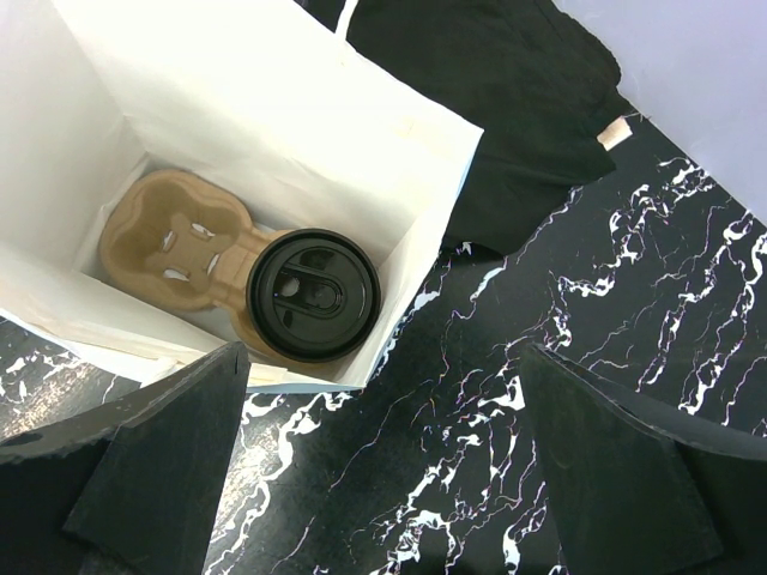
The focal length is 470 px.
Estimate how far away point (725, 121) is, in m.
0.484
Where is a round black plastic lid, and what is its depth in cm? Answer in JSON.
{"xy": [313, 284], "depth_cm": 30.1}
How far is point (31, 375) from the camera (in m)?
0.373
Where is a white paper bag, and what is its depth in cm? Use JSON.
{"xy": [237, 92], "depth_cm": 24.9}
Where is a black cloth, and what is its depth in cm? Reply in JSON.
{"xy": [512, 65], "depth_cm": 44.1}
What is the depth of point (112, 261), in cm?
36.1
